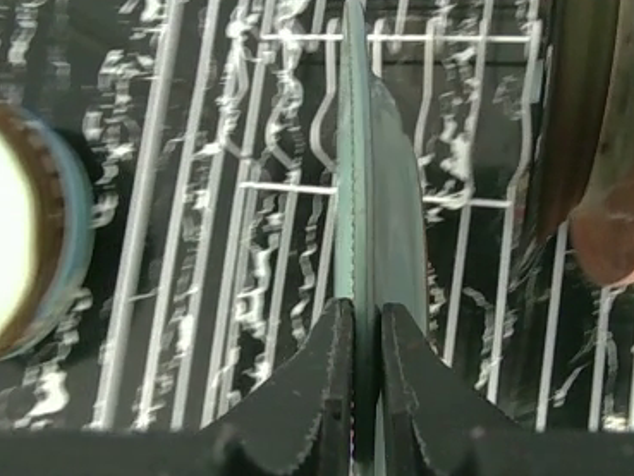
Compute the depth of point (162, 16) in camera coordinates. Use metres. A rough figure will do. ~0.56 m.
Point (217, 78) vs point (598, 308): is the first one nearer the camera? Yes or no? No.
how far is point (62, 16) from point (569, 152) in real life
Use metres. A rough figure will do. ~0.50 m.
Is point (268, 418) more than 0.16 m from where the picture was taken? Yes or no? No.
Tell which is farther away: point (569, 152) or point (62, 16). Point (62, 16).
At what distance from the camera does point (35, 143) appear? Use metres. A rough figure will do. ~0.51 m.
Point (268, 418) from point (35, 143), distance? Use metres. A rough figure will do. ~0.48 m.
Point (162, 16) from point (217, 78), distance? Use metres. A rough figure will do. ~0.08 m.
